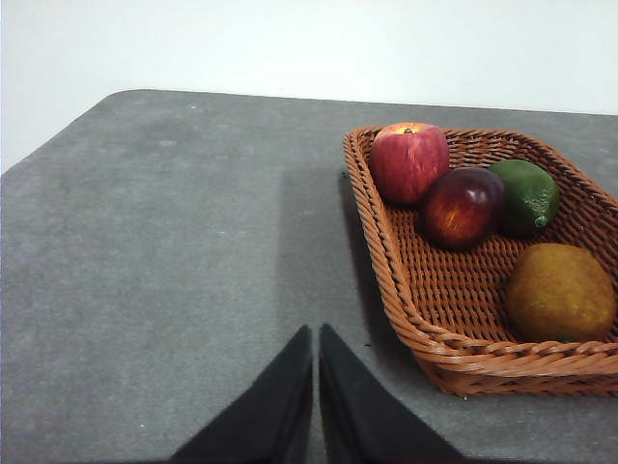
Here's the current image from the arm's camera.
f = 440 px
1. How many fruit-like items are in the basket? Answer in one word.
Four
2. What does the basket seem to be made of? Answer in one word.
Wicker
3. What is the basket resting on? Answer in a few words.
A grey tabletop
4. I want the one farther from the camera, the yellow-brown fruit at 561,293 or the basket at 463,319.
The basket.
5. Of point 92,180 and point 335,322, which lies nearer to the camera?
Point 335,322.
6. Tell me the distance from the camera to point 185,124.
58.3 centimeters.
